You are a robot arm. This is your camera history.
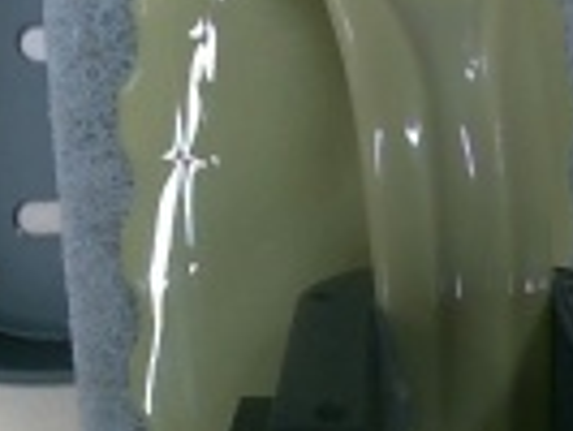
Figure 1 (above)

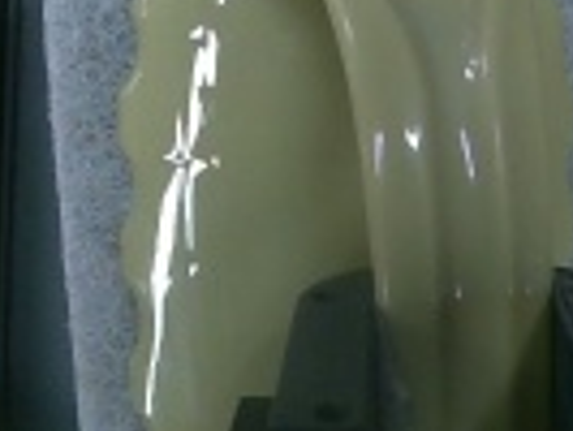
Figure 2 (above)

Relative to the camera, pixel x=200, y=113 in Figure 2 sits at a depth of 0.117 metres.
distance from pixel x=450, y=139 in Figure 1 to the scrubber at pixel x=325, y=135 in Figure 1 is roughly 0.020 metres
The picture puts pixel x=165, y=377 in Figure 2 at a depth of 0.131 metres.
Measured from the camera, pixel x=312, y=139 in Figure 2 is 0.114 metres away.
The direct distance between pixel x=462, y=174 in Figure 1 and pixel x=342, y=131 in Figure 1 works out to 0.019 metres.
